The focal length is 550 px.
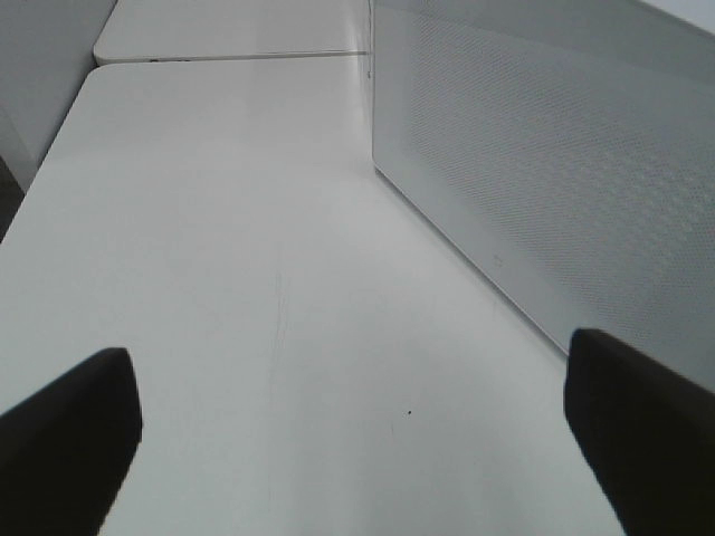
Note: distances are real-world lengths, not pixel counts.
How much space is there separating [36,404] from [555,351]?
14.82 inches

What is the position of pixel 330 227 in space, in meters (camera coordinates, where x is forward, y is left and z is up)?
(0.497, 0.023, 0.015)

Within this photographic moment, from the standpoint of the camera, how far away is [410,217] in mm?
502

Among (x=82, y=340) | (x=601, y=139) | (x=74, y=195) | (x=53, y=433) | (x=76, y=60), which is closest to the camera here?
(x=53, y=433)

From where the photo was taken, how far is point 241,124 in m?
0.602

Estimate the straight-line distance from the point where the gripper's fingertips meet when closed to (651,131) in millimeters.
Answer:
223

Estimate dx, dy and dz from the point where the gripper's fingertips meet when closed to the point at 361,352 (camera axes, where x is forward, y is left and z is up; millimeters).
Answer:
(289, -5, -49)

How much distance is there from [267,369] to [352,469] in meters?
0.095

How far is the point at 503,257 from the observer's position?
1.371 ft

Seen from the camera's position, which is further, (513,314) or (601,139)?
(513,314)

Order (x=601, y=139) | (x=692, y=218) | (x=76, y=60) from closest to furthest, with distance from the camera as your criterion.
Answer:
(x=692, y=218)
(x=601, y=139)
(x=76, y=60)

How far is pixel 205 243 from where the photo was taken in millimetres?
486

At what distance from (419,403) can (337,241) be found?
163 millimetres

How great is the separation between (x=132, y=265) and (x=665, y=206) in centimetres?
39.7

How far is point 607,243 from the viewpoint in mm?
323

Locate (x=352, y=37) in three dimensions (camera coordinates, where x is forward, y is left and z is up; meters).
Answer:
(0.722, 0.004, 0.269)

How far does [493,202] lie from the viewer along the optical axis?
1.313 feet

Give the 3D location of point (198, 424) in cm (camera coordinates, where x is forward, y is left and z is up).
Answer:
(37.5, 10.6, -12.3)

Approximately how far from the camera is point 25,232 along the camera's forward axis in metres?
0.500

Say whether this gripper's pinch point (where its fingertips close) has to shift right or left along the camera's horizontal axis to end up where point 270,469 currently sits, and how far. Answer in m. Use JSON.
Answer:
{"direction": "left", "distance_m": 0.054}

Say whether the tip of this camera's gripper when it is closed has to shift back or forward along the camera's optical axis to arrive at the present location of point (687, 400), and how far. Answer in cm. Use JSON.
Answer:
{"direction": "back", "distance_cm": 3.3}

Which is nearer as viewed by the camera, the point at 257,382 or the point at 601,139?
the point at 601,139

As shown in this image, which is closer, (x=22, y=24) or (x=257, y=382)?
(x=257, y=382)

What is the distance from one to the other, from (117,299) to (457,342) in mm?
272

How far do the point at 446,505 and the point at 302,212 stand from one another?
0.275 metres

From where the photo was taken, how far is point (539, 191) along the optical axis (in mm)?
353

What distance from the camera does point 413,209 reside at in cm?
50.9
